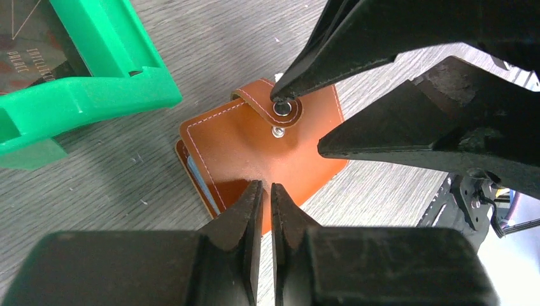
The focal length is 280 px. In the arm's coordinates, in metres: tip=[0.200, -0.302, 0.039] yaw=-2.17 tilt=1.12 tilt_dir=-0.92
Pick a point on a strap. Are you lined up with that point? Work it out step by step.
Strap: at (253, 92)
Going straight down, the gripper lands at: (243, 189)
Gap right in the image ≈ -0.009 m, ignoring height (the point only appears right of the landing spot because of the viewpoint)
Gap up in the image ≈ 0.052 m
Image right, in the arm's axes = (cos(yaw), sin(yaw)) = (cos(-2.17), sin(-2.17)) = (-0.564, -0.826)
Image up, in the arm's axes = (-sin(yaw), cos(yaw)) = (0.826, -0.564)
Move = gap right × image right + gap up × image up = -0.009 × (-0.564, -0.826) + 0.052 × (0.826, -0.564) = (0.048, -0.022) m
Target = tip + move = (0.200, -0.302) + (0.048, -0.022) = (0.248, -0.324) m
Length of the move = √(0.048² + (-0.022)²) = 0.053 m
Lined up (within 0.02 m)? 0.053 ≥ 0.02, so no
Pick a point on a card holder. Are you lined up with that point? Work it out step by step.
Card holder: at (231, 151)
Going straight down, the gripper lands at: (243, 189)
Gap right in the image ≈ -0.019 m
Gap up in the image ≈ 0.019 m
Image right, in the arm's axes = (cos(yaw), sin(yaw)) = (cos(-2.17), sin(-2.17)) = (-0.564, -0.826)
Image up, in the arm's axes = (-sin(yaw), cos(yaw)) = (0.826, -0.564)
Move = gap right × image right + gap up × image up = -0.019 × (-0.564, -0.826) + 0.019 × (0.826, -0.564) = (0.026, 0.005) m
Target = tip + move = (0.200, -0.302) + (0.026, 0.005) = (0.226, -0.297) m
Length of the move = √(0.026² + 0.005²) = 0.026 m
Lined up (within 0.02 m)? 0.026 ≥ 0.02, so no
